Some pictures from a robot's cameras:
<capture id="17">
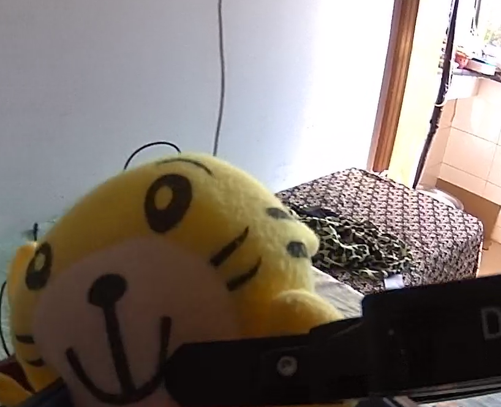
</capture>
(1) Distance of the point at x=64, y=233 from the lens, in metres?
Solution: 0.127
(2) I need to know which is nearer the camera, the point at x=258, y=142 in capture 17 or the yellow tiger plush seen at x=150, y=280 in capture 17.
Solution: yellow tiger plush seen at x=150, y=280 in capture 17
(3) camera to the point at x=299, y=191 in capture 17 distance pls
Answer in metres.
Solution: 1.213
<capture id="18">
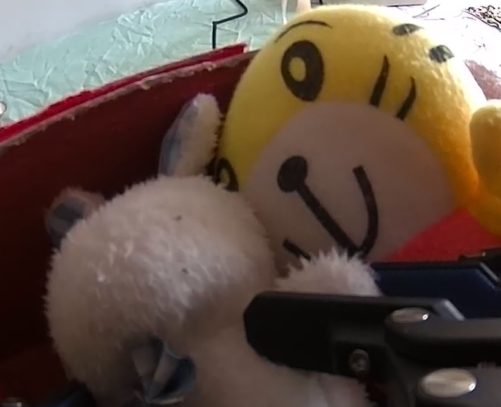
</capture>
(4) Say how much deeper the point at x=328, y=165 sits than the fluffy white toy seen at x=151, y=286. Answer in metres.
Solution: 0.025
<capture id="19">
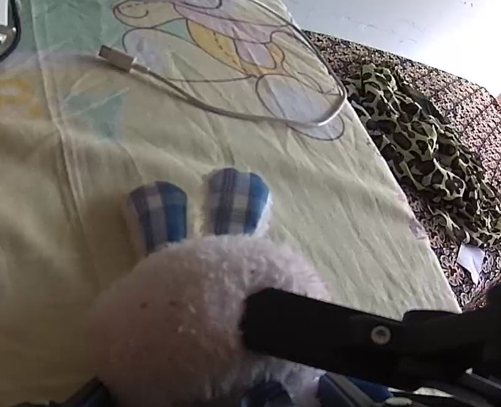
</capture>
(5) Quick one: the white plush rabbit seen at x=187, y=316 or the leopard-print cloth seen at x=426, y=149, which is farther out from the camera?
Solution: leopard-print cloth
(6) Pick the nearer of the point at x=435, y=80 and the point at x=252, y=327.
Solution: point at x=252, y=327
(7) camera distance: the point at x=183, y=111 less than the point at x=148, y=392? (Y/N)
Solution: N
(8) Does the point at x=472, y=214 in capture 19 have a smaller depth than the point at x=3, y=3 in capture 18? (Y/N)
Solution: N
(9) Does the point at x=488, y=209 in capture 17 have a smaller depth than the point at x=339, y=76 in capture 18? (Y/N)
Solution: N
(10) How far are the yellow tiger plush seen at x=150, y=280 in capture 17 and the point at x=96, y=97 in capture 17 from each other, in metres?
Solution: 0.657
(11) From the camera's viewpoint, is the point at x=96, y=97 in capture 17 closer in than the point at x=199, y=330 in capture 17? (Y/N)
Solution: N
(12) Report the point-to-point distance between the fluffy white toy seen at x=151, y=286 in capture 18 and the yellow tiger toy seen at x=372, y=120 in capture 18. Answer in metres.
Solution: 0.074
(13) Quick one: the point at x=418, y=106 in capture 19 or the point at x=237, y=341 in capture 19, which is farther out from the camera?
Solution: point at x=418, y=106 in capture 19
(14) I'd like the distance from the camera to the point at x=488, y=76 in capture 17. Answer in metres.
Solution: 2.139
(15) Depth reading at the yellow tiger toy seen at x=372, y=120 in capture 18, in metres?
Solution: 0.124
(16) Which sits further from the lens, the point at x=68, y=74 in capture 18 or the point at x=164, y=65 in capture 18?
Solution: point at x=68, y=74 in capture 18
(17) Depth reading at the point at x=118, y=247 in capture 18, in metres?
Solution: 0.113
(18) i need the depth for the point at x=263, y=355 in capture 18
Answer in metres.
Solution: 0.104
